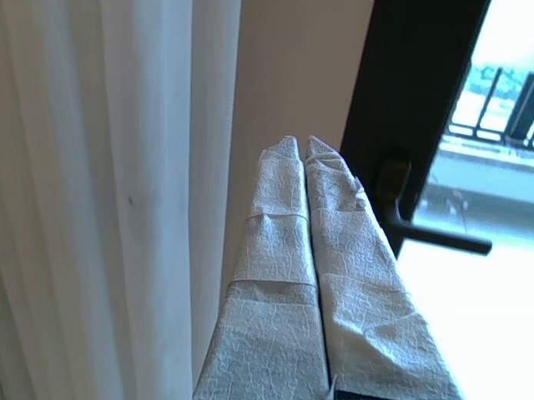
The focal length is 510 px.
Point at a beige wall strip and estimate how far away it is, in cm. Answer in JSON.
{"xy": [295, 17], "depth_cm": 41.7}
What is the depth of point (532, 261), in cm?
197.1
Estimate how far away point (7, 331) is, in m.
0.487
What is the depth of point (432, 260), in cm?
191.3
